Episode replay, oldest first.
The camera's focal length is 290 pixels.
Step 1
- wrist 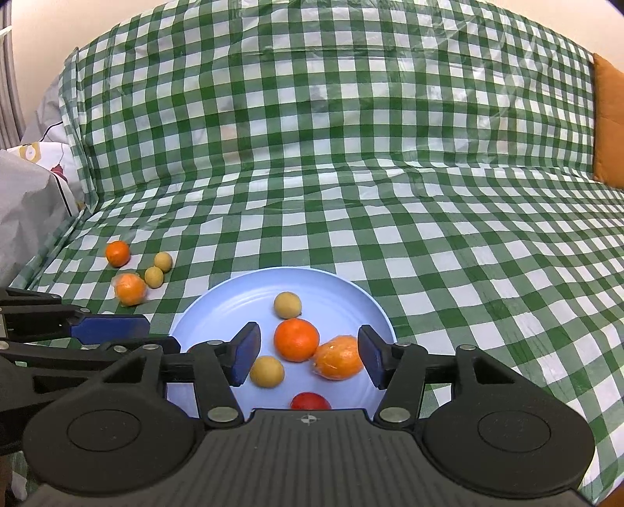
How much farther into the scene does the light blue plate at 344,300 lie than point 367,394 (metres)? Approx. 0.077 m
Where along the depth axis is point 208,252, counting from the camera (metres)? Approx. 0.383 m
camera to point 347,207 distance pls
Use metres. Approx. 0.443 m
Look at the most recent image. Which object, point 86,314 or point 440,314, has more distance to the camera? Point 440,314
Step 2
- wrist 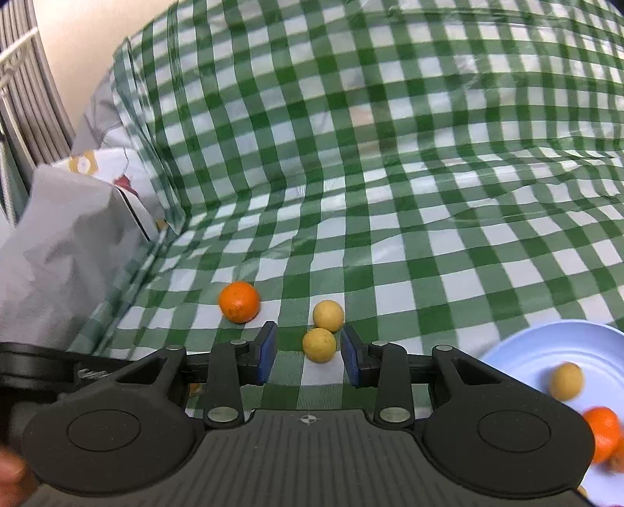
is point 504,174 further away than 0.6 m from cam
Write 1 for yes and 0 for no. 0
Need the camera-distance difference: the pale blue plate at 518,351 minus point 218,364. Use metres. Approx. 0.071 m
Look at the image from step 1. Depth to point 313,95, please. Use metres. Approx. 0.514 m
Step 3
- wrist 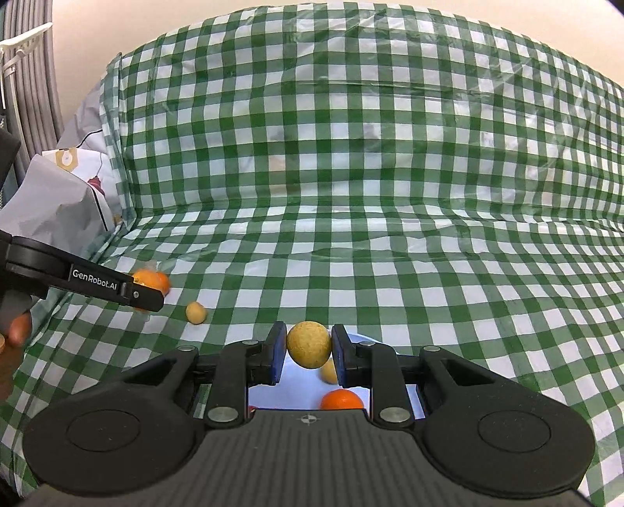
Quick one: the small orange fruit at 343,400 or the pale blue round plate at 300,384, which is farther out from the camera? The pale blue round plate
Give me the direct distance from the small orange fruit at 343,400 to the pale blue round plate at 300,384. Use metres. Approx. 0.059 m
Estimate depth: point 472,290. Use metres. Approx. 0.365 m
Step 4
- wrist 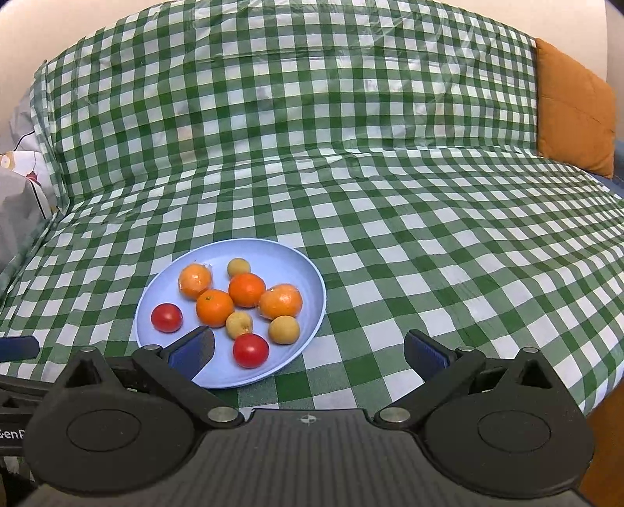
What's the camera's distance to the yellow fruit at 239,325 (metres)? Approx. 0.261 m
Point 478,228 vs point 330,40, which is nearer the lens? Point 478,228
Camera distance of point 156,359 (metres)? Approx. 0.079 m
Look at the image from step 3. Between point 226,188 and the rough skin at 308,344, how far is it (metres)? Approx. 0.512 m
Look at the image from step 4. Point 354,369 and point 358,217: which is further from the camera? Point 358,217
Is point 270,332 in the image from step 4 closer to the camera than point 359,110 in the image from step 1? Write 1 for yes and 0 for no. 1
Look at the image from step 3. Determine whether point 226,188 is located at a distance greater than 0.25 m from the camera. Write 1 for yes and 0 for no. 1
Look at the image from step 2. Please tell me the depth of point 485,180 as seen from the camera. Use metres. Approx. 0.326 m
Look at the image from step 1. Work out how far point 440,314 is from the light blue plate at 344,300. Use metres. Approx. 0.104 m
